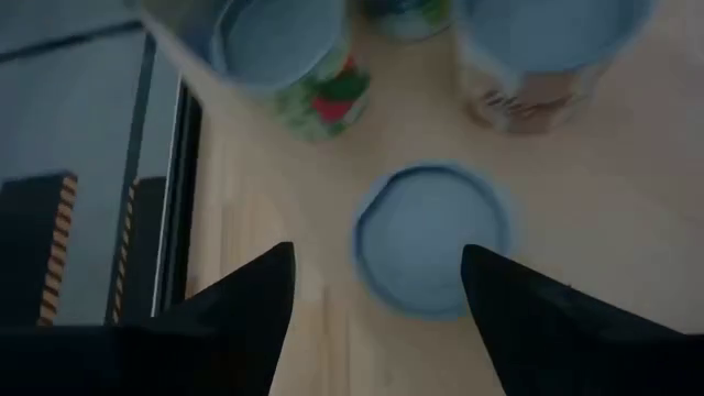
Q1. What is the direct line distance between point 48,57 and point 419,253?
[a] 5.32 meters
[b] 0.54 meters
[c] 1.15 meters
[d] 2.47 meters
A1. d

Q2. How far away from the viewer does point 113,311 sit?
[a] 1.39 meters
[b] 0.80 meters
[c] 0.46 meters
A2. a

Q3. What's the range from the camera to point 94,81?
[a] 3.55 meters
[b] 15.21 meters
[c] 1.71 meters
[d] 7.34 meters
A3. c

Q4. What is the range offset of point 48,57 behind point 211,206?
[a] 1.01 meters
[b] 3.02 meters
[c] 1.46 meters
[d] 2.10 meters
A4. c

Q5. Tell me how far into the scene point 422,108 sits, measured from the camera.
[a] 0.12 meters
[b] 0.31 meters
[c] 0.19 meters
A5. c

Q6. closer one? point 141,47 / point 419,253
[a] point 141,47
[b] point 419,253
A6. b

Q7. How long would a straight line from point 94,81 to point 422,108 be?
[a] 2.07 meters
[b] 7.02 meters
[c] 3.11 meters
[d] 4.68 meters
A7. a

